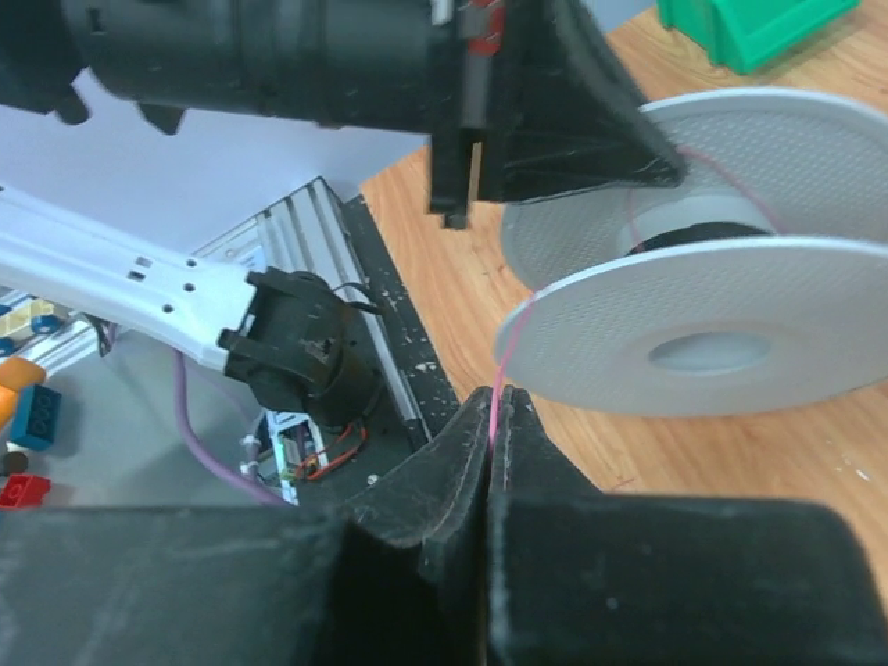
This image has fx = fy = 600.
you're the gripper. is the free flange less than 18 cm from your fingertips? Yes
